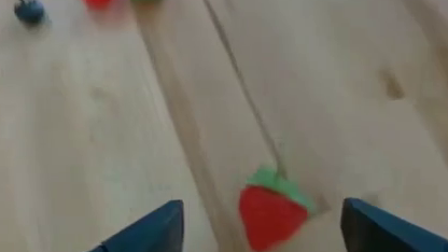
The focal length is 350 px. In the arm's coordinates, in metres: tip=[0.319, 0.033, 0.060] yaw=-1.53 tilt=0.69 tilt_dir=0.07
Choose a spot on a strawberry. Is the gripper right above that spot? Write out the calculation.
Strawberry: at (270, 214)
Going straight down, the gripper lands at: (260, 242)
Error right in the image ≈ 0.006 m
Error up in the image ≈ 0.013 m
Image right, in the arm's axes = (cos(yaw), sin(yaw)) = (cos(-1.53), sin(-1.53)) = (0.041, -0.999)
Image up, in the arm's axes = (-sin(yaw), cos(yaw)) = (0.999, 0.041)
Move = error right × image right + error up × image up = 0.006 × (0.041, -0.999) + 0.013 × (0.999, 0.041) = (0.013, -0.005) m
New position = tip + move = (0.319, 0.033) + (0.013, -0.005) = (0.332, 0.028) m
Length of the move = √(0.013² + (-0.005)²) = 0.014 m
Lined up (within 0.02 m)? 0.014 < 0.02, so yes
